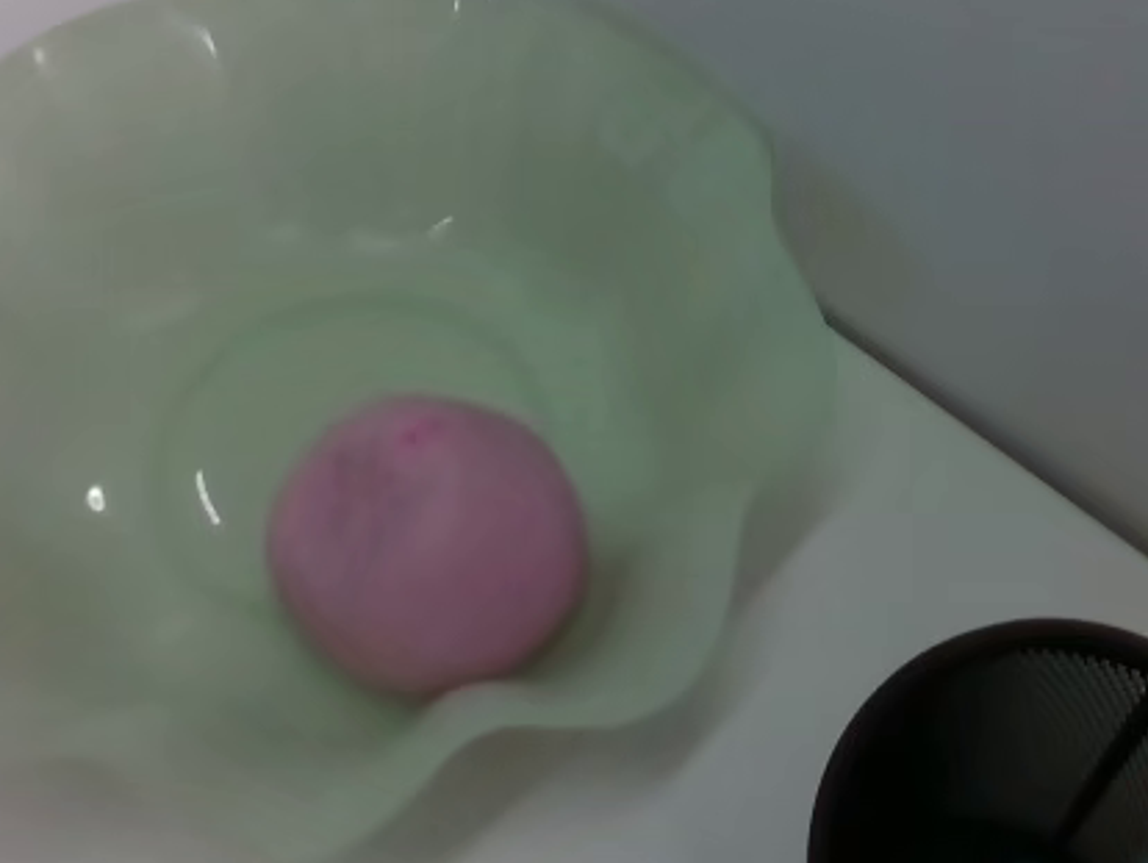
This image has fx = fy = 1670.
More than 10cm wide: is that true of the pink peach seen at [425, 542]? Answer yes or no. No.
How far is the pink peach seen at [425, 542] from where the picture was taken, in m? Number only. 0.340
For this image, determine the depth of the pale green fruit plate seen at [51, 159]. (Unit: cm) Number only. 39.2
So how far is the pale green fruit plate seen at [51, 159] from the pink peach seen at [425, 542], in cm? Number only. 13.9
